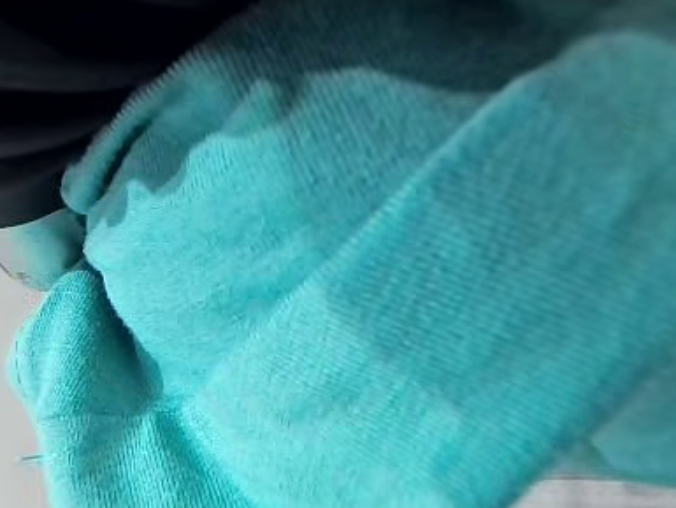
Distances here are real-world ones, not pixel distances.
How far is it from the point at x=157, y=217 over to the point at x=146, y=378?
roughly 3.0 cm

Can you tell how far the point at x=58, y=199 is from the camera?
Looks like 8.0 cm.

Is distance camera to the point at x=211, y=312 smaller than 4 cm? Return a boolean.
false

